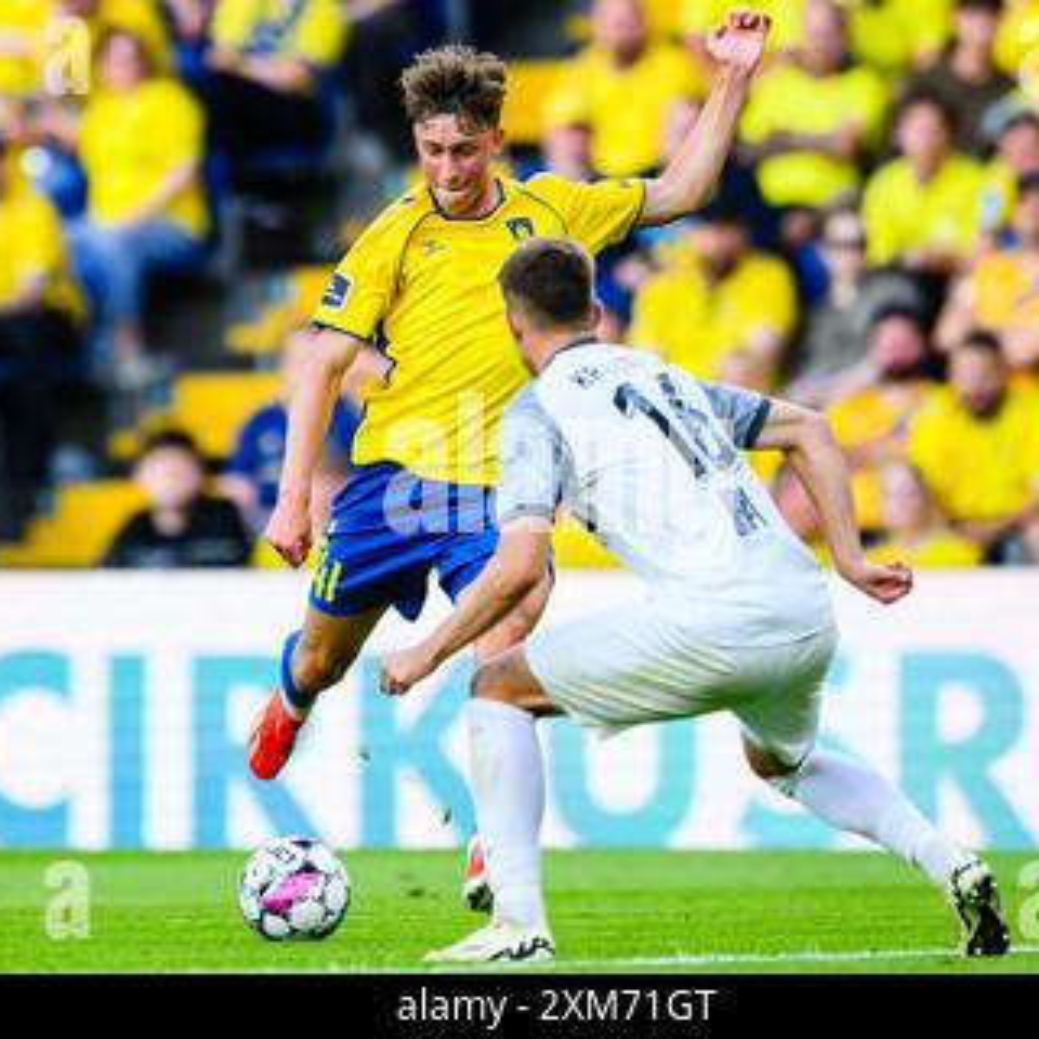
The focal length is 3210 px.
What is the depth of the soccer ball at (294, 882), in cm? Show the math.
Edges: (238, 888), (351, 888)
Physical span ~ 31.3 cm
Span in the image = 351 - 238 = 113 px
Depth = focal length * physical span / span in the image = 3210 * 31.3 / 113 = 889.1 cm
